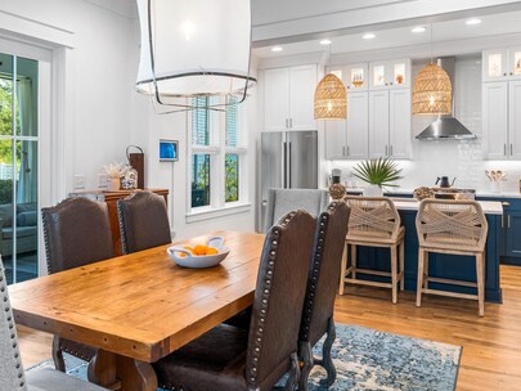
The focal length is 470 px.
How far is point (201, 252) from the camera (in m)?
2.34
